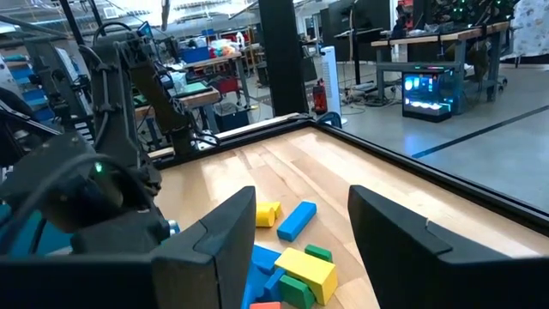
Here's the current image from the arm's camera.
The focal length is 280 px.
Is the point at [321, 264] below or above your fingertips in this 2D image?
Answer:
Below.
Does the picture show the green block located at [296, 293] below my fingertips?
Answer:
Yes.
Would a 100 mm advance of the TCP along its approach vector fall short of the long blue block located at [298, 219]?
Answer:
Yes.
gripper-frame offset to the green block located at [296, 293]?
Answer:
Right: 12 mm, then down: 169 mm, then forward: 114 mm.
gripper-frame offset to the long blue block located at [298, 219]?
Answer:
Right: 24 mm, then down: 169 mm, then forward: 244 mm.
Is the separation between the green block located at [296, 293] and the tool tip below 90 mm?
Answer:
No.
